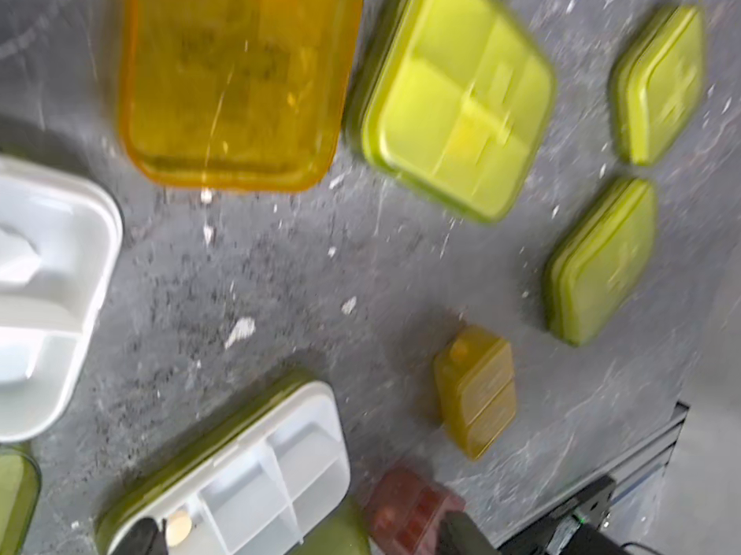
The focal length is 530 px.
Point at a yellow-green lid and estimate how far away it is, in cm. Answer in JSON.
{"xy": [603, 255], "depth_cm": 30.8}
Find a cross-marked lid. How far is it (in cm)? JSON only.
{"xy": [456, 87], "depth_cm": 18.6}
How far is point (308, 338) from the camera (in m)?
0.209
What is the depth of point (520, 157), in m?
0.222
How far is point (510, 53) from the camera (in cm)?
19.8
